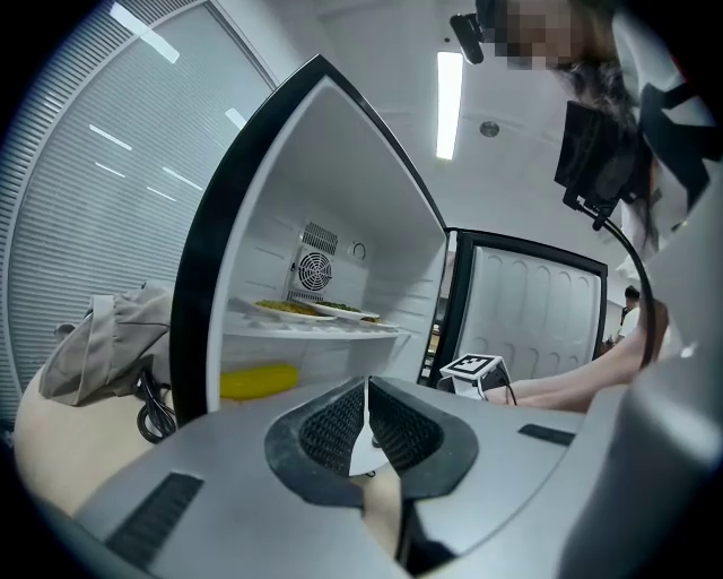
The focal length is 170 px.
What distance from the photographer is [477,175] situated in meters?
2.290

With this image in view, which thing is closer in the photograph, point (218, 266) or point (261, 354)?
point (218, 266)

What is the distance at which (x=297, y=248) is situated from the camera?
0.323 meters

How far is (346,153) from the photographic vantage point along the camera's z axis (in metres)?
0.186

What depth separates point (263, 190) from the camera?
0.795ft

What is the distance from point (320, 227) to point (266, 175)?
0.277 m

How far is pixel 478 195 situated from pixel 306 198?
10.392 ft

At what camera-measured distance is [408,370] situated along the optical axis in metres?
0.366

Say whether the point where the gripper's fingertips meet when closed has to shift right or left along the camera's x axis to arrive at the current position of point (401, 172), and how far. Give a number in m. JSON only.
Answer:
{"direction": "right", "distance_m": 0.045}

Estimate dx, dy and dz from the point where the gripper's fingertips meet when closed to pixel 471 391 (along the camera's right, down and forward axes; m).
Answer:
(0.117, 0.064, 0.051)

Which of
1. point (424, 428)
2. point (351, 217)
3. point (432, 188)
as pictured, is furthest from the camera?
point (432, 188)

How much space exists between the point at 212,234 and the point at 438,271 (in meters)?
0.387

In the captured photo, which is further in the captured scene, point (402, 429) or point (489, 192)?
point (489, 192)

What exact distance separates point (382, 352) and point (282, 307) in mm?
276

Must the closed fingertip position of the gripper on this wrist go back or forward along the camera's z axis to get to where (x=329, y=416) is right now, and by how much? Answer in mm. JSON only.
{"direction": "back", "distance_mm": 40}

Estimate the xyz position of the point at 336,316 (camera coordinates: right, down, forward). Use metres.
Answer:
(-0.041, 0.038, 0.251)

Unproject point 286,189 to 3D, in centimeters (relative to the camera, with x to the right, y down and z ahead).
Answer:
(-13.7, -18.1, 26.4)

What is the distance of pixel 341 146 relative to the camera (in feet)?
0.575

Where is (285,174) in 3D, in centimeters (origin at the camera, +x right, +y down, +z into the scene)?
(-12.7, -18.9, 23.3)

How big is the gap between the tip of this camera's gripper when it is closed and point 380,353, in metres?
0.323

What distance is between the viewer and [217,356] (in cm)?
8.0

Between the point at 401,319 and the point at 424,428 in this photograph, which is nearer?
the point at 424,428

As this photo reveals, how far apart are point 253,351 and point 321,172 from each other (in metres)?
0.326

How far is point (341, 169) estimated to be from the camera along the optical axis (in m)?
0.218

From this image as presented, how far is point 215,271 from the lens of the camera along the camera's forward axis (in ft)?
0.249

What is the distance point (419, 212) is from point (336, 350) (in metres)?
0.375

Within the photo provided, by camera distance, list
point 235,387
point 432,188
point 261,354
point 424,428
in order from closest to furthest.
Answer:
point 424,428 < point 235,387 < point 261,354 < point 432,188
